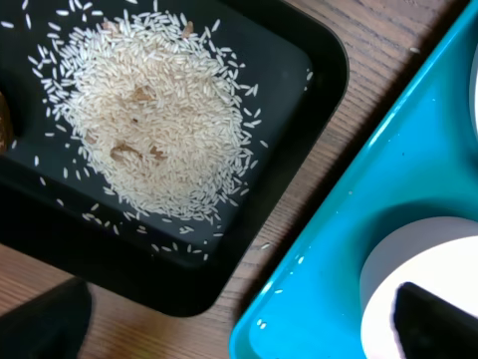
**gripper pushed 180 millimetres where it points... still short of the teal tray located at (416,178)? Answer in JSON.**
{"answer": false}

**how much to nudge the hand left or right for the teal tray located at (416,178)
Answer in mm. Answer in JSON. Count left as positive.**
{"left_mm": -111}

